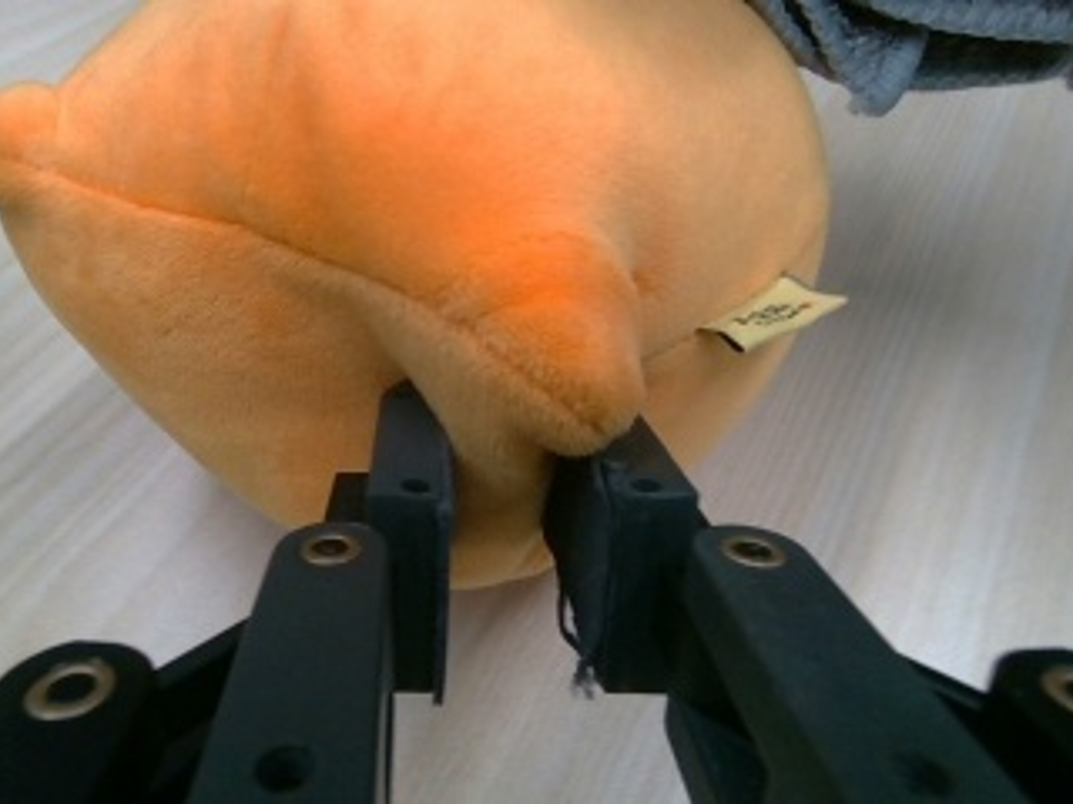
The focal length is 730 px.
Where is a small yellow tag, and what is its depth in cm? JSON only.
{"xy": [772, 313], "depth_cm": 11.2}
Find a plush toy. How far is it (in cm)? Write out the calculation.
Pixel: (397, 219)
Endpoints: (41, 294), (752, 294)
Size in the image = 752 - 41 = 711 px
Physical size ≈ 9.9 cm
Distance from the camera = focal length * physical size / size in the image = 730 * 9.9 / 711 = 10.2 cm
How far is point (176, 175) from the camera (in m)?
0.090
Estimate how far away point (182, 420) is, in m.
0.106
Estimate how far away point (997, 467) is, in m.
0.161
